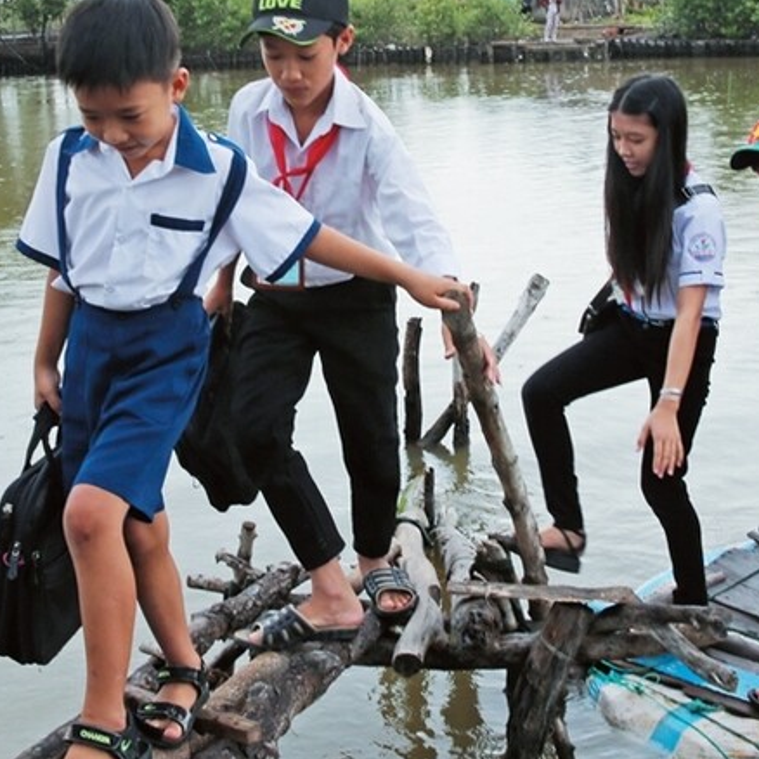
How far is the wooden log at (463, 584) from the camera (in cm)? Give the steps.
Endpoints: (447, 524), (460, 643)
Real span ≈ 33.1 cm
Span in pixels = √((460 − 447)² + (643 − 524)²) = 120 px
Focal length ≈ 1590 px
Distance from the camera = focal length × real span ÷ span in pixels = 1590 × 33.1 ÷ 120 = 438.6 cm
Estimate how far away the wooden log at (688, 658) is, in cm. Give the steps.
Endpoints: (654, 627), (736, 688)
Real span ≈ 28.0 cm
Span in pixels = √((736 − 654)² + (688 − 627)²) = 102 px
Distance from the camera = focal length × real span ÷ span in pixels = 1590 × 28.0 ÷ 102 = 436.5 cm
